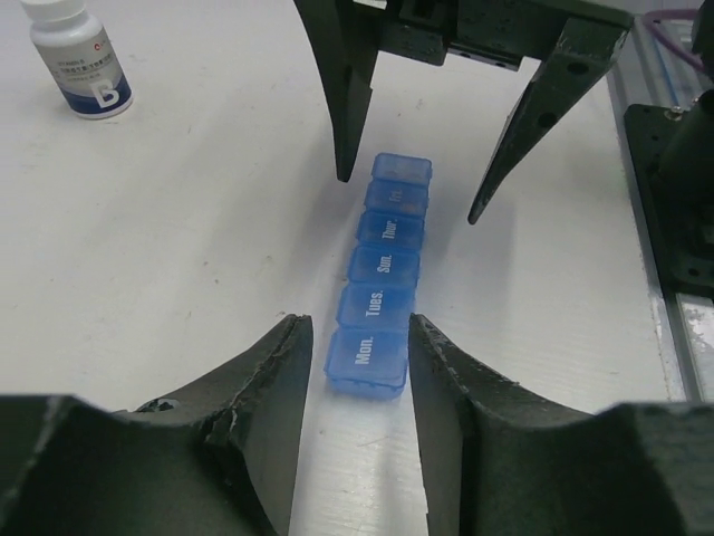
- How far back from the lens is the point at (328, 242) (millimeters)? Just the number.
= 285
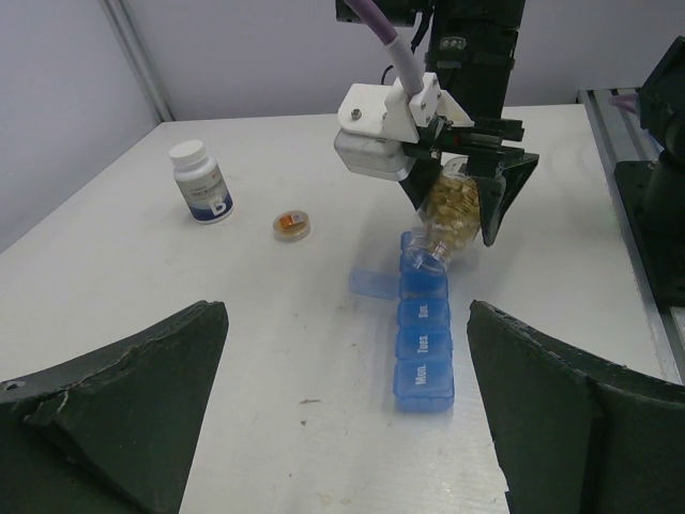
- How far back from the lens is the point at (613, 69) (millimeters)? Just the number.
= 570
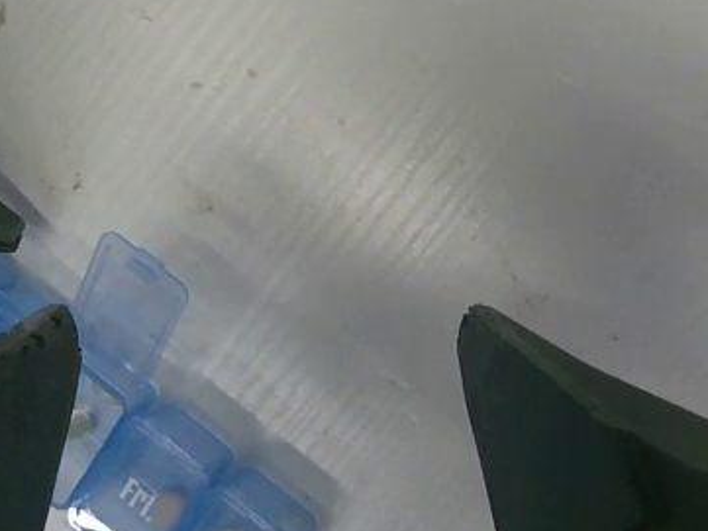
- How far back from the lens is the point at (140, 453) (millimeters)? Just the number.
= 198
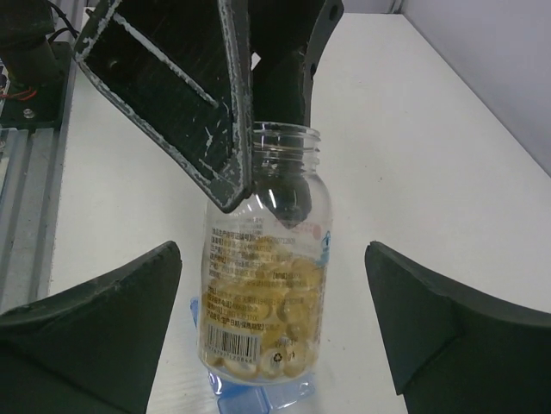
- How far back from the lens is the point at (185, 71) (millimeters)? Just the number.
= 117
